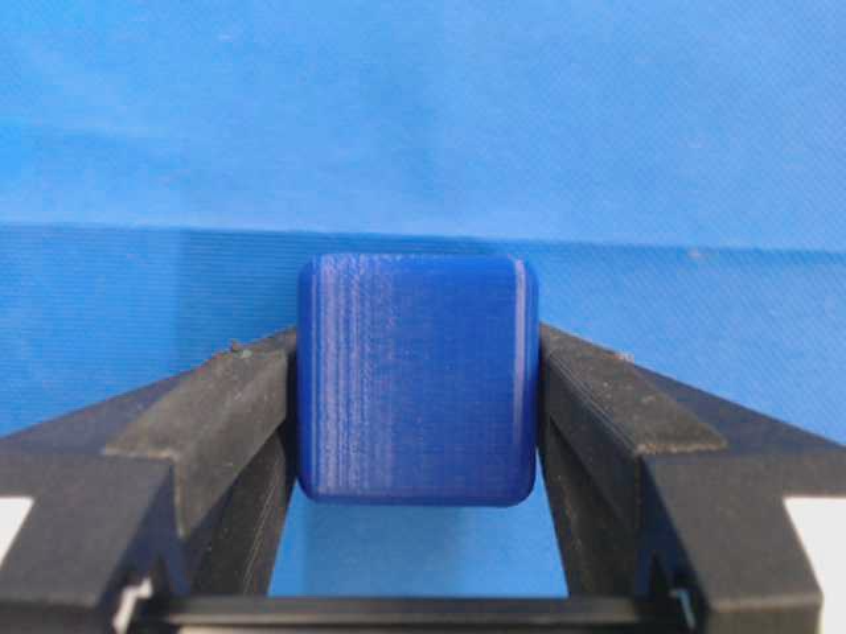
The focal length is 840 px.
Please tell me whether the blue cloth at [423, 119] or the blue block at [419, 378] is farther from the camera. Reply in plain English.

Of the blue cloth at [423, 119] and the blue block at [419, 378], the more remote from the camera is the blue cloth.

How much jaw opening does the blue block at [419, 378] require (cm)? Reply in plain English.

The width of the blue block at [419, 378] is 3.7 cm.

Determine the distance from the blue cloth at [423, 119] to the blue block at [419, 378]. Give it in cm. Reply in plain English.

The estimated distance from the blue block at [419, 378] to the blue cloth at [423, 119] is 6.1 cm.

